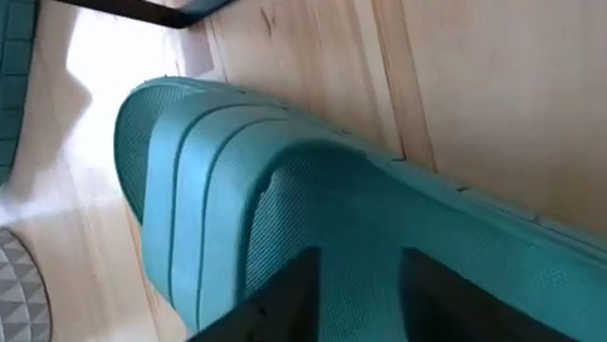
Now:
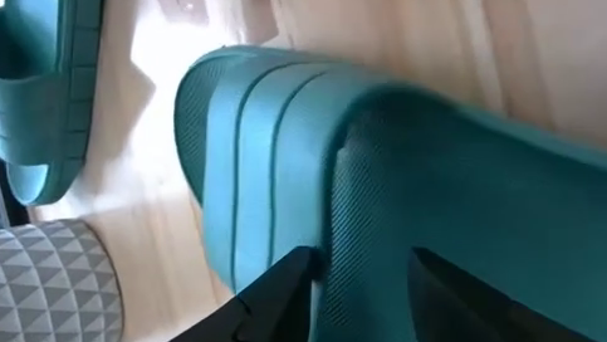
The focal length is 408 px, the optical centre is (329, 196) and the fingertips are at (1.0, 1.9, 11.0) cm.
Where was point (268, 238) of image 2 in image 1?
[200, 256]
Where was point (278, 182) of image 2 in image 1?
[209, 213]
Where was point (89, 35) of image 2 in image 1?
[21, 46]
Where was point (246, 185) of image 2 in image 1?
[182, 212]
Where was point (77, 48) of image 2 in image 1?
[7, 58]
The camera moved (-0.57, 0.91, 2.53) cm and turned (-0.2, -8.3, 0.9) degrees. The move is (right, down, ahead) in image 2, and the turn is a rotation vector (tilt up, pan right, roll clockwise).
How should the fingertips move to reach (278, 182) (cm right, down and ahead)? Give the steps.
Match in image 1: (209, 213)
Lens distortion: small
With the camera's turn undone = (209, 213) rotated by (0.2, 8.3, -0.9) degrees = (271, 212)
Shift in y = 212 - 182 = 30 px
Pixels from centre = 212 - 196 = 16 px
Depth = (focal length · move down - pixels from centre · move ahead) / shift = (408 · 0.91 - 16 · 2.53) / 30 = (371.28 - 40.48) / 30 = 330.8 / 30 = 11.0 cm
Right of the camera = (x - centre x) · depth / focal length = (278 - 329) · 11.0 / 408 = -1.4 cm
Down from the camera = (y - centre y) · depth / focal length = (182 - 196) · 11.0 / 408 = -0.4 cm
Offset = (right, down, depth) - fingertips = (-1.4, -0.4, 11.0) - (1.0, 1.9, 11.0) = (-2.4, -2.3, 0.0) cm
Would closing now pinch that exact spot? no
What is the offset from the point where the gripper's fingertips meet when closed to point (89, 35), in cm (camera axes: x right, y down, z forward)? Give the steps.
Match in image 1: (21, 46)
Lens distortion: small
With the camera's turn undone = (21, 46) rotated by (0.2, 8.3, -0.9) degrees = (103, 62)
Shift in y = 62 - 35 = 27 px
Pixels from centre = 62 - 196 = -134 px
Depth = (focal length · move down - pixels from centre · move ahead) / shift = (408 · 0.91 - (-134) · 2.53) / 27 = (371.28 - (-339.02)) / 27 = 710.3 / 27 = 26.3 cm
Right of the camera ≈ -15.6 cm
Down from the camera ≈ -10.5 cm
Offset = (right, down, depth) - fingertips = (-15.6, -10.5, 26.3) - (1.0, 1.9, 11.0) = (-16.6, -12.4, 15.3) cm
Would closing now pinch that exact spot? no
